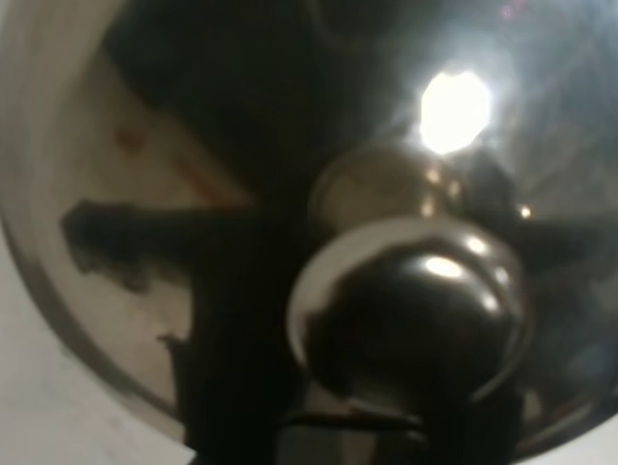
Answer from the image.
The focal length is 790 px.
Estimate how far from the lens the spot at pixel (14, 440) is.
24 centimeters

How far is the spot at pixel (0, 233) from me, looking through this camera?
24 centimeters

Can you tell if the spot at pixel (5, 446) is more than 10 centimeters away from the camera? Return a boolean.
True

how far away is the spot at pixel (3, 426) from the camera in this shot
24 centimeters

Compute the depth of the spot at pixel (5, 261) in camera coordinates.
24 centimeters

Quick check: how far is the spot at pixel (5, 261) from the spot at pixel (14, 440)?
6 centimeters

